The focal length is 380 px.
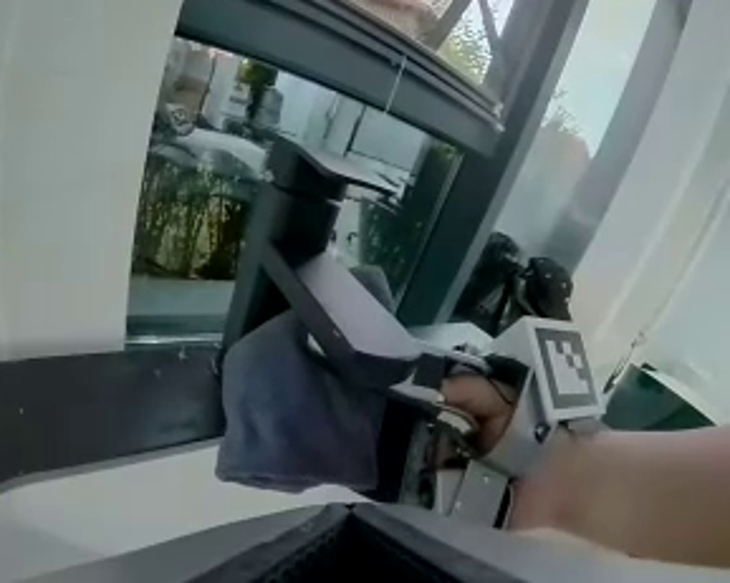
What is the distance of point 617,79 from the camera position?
1189 millimetres

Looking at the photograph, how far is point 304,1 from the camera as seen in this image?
47.1 cm

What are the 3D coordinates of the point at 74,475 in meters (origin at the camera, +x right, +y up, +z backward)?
(-0.163, -0.101, -0.166)

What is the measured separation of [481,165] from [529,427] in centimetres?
85.0

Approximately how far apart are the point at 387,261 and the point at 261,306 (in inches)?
33.91

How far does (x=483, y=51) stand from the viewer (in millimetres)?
826

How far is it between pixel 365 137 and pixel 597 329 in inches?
50.16

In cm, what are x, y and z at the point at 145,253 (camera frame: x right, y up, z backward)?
(-43.0, 8.0, -68.5)

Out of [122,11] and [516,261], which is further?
[516,261]

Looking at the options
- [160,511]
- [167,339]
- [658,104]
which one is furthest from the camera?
[658,104]

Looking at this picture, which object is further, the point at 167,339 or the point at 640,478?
the point at 167,339

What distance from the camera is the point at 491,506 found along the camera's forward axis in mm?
190

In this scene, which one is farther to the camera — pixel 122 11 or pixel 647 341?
pixel 647 341

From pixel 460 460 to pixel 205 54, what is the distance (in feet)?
2.089

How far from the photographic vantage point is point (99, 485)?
0.555 feet

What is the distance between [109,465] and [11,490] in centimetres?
5.8

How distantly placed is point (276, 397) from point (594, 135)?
1.601 metres

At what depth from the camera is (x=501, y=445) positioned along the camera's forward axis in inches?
7.64

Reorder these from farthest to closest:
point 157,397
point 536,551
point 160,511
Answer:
point 157,397, point 160,511, point 536,551

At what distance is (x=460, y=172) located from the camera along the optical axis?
3.156 ft

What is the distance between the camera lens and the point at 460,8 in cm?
73.8

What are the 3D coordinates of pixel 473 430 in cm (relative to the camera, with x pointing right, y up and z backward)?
(6.4, -8.1, -21.1)

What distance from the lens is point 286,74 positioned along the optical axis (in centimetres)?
60.9
